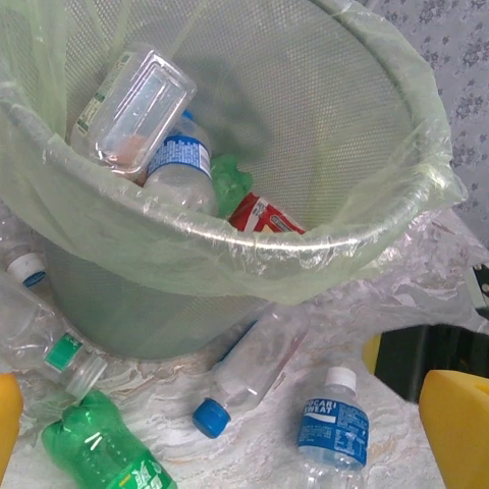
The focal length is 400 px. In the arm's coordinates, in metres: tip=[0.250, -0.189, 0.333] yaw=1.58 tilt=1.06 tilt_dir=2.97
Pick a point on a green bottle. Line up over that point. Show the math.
Green bottle: at (101, 452)
Where the gripper would land: (113, 473)
Gap right in the picture: about -0.011 m
Gap up in the picture: about 0.014 m
Picture right, in the arm's axes = (cos(yaw), sin(yaw)) = (cos(1.58), sin(1.58)) = (-0.009, 1.000)
Picture up, in the arm's axes = (-sin(yaw), cos(yaw)) = (-1.000, -0.009)
Move = gap right * picture right + gap up * picture up = -0.011 * (-0.009, 1.000) + 0.014 * (-1.000, -0.009) = (-0.014, -0.011) m
Goal = tip + move = (0.250, -0.189) + (-0.014, -0.011) = (0.236, -0.200) m
Length of the move = sqrt((-0.014)^2 + (-0.011)^2) = 0.018 m
Lined up to begin with (within 0.02 m)? 0.018 < 0.02, so yes
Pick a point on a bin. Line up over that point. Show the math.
Bin: at (391, 92)
Where the gripper would land: (113, 473)
Gap right in the picture: about 0.138 m
Gap up in the picture: about 0.220 m
Picture right, in the arm's axes = (cos(yaw), sin(yaw)) = (cos(1.58), sin(1.58)) = (-0.009, 1.000)
Picture up, in the arm's axes = (-sin(yaw), cos(yaw)) = (-1.000, -0.009)
Move = gap right * picture right + gap up * picture up = 0.138 * (-0.009, 1.000) + 0.220 * (-1.000, -0.009) = (-0.221, 0.136) m
Goal = tip + move = (0.250, -0.189) + (-0.221, 0.136) = (0.029, -0.053) m
Length of the move = sqrt((-0.221)^2 + 0.136^2) = 0.259 m
Lined up to begin with (within 0.02 m)? 0.259 >= 0.02, so no
